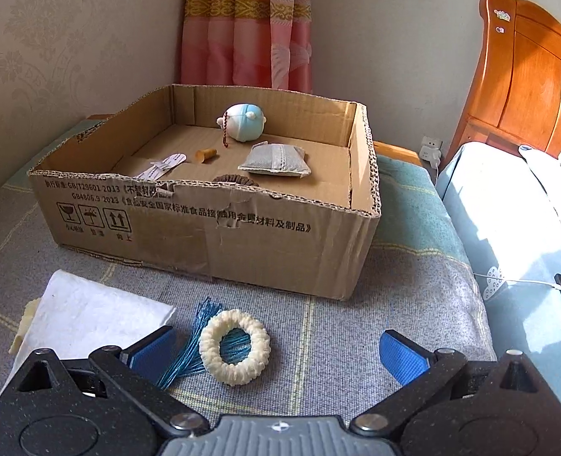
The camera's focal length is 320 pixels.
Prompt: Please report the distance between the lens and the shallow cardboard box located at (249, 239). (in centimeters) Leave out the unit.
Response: 18.2

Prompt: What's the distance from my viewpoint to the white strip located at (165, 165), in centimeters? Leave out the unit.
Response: 28.7

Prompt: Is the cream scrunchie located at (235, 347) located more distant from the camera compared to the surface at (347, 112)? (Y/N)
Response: N

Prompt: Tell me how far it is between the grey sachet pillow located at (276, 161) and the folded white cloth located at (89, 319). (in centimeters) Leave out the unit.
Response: 20.1

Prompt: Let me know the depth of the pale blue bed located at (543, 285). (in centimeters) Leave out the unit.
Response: 42.6

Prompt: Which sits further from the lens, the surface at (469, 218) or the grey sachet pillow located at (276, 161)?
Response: surface at (469, 218)

